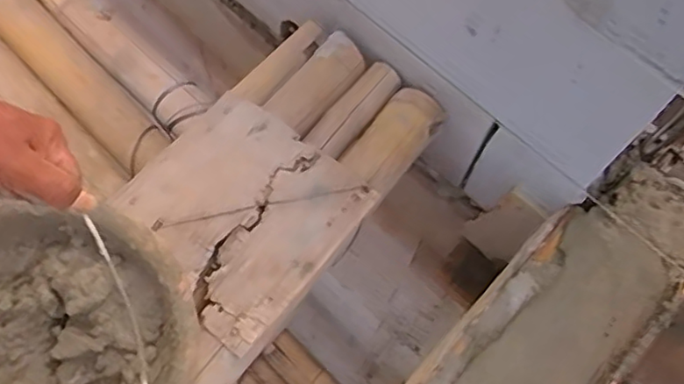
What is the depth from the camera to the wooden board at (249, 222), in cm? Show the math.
Edges: (351, 170), (207, 330)
True size across the line of sight ~ 23.6 cm
Size in pixels = sqrt((351 - 207)**2 + (330 - 170)**2) = 215 px
Focal length ~ 630 px
Depth = focal length * true size / size in pixels = 630 * 23.6 / 215 = 69.2 cm
